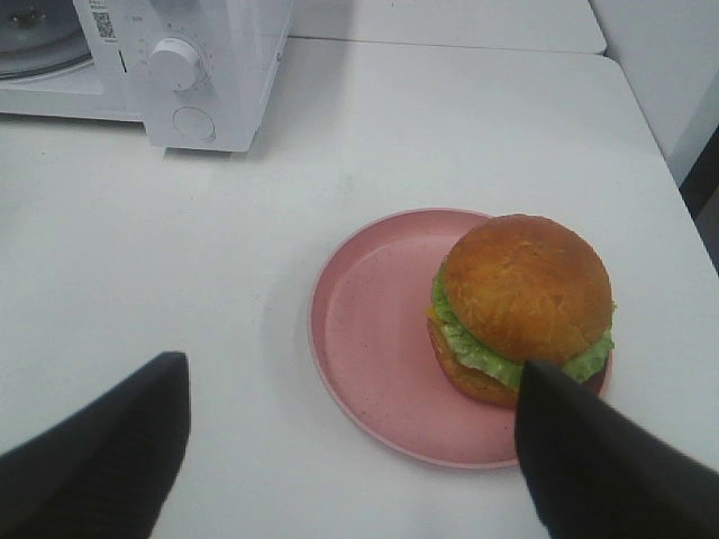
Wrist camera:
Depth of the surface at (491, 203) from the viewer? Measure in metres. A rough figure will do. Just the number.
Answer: 0.50
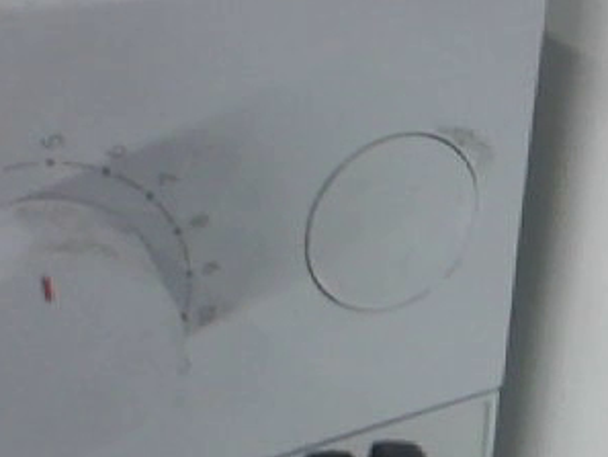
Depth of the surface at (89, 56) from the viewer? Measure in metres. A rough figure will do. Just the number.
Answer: 0.14
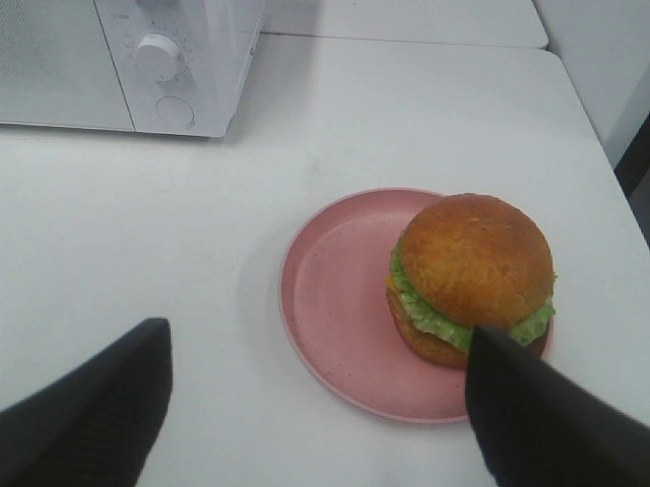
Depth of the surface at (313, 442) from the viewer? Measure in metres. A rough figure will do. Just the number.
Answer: 0.34
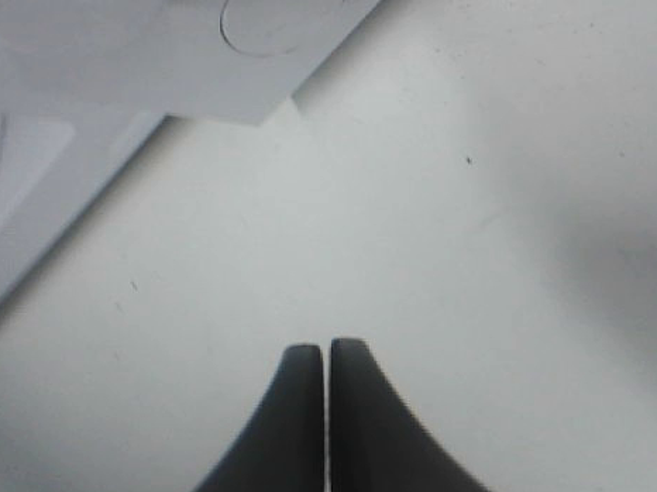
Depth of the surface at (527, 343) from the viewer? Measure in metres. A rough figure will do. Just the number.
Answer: 0.18
